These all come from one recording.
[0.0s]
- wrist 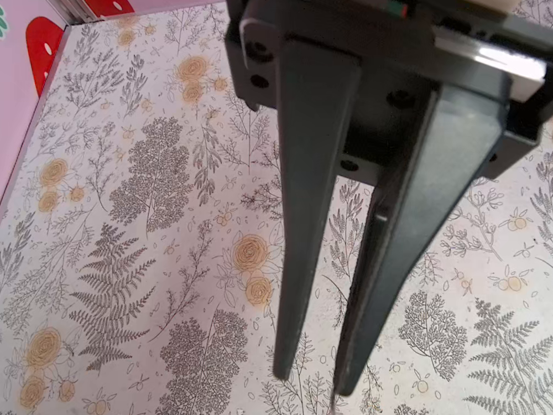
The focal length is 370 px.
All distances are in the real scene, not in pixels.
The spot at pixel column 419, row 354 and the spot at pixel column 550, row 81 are 27 cm apart.
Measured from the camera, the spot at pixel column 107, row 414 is 38 cm away.
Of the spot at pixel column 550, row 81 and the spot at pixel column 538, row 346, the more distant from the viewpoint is the spot at pixel column 538, row 346.
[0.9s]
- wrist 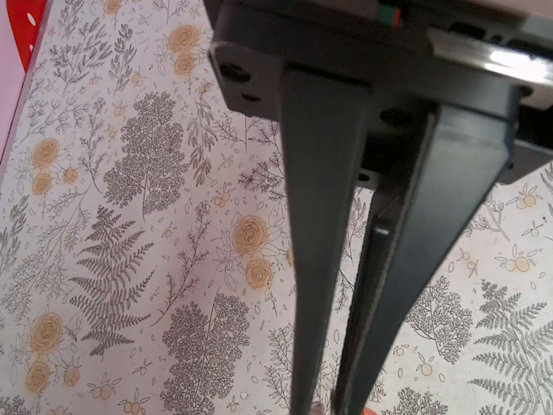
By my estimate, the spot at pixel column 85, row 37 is 59 cm from the camera.
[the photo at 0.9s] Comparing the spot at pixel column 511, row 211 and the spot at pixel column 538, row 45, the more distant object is the spot at pixel column 511, row 211.
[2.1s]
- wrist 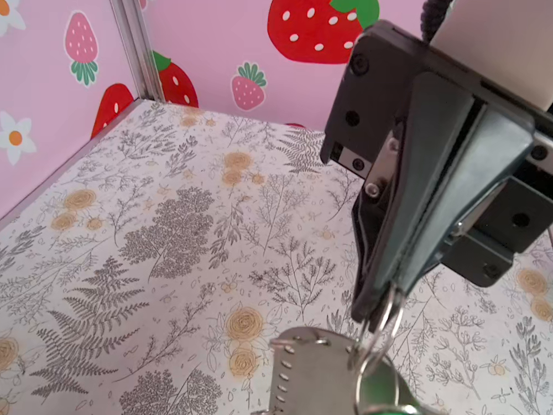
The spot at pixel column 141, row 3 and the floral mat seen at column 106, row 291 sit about 50 cm from each other.
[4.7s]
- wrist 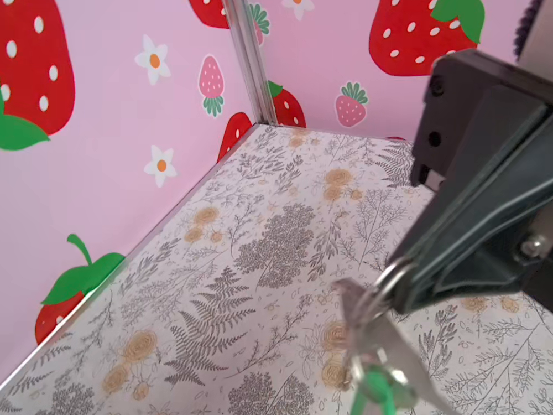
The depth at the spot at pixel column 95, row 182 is 57 cm.
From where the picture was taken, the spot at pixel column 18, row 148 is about 49 cm away.
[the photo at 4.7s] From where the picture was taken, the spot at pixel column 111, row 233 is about 60 cm away.
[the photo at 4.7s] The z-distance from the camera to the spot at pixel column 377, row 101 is 70 cm.
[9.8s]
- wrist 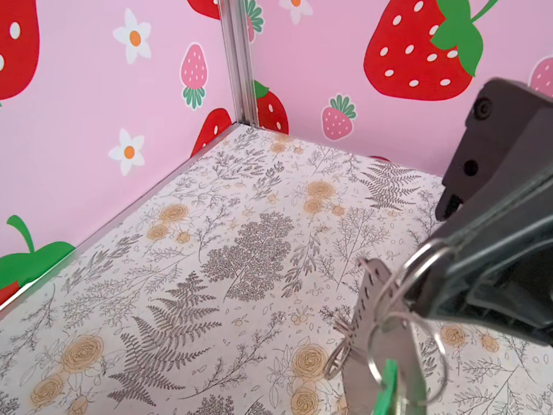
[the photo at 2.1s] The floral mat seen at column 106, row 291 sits 45 cm from the camera.
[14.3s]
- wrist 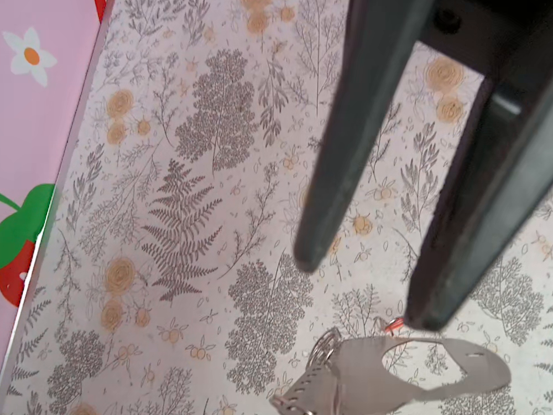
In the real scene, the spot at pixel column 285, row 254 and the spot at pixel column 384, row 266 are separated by 10 cm, point to point.
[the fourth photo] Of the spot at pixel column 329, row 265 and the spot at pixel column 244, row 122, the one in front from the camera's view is the spot at pixel column 329, row 265.
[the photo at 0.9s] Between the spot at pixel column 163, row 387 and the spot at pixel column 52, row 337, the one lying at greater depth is the spot at pixel column 52, row 337.
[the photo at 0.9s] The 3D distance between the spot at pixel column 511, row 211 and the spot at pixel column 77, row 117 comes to 53 cm.
